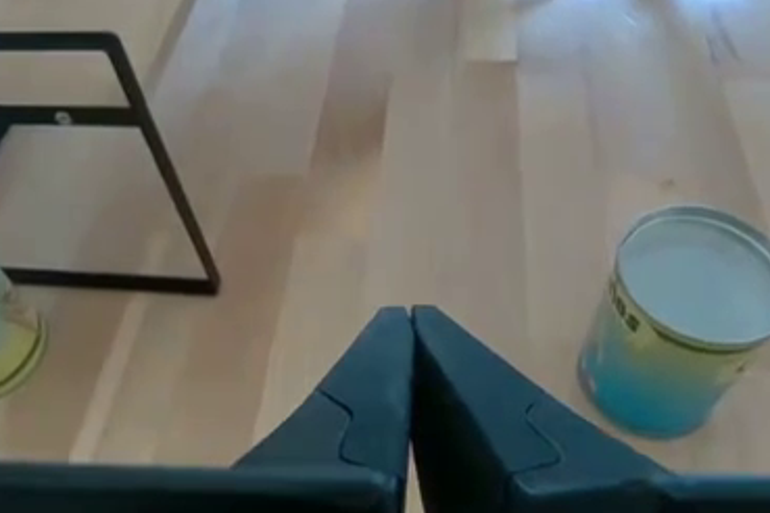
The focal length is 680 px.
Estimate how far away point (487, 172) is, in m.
0.444
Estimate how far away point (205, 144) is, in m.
0.484
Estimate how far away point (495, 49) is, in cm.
52.1
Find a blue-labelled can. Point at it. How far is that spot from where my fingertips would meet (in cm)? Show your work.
Where the fingertips would meet: pixel (404, 337), depth: about 11.0 cm
Blue-labelled can: pixel (700, 295), depth: about 27.0 cm
Forward = object depth - fingertip depth = 27.0 - 11.0 = 16.0 cm
Right of the fingertips: about 13.4 cm
Down from the fingertips: about 1.1 cm
Distance = sqrt(forward^2 + right^2 + down^2) = sqrt(16.0^2 + 13.4^2 + 1.1^2) = 20.9 cm
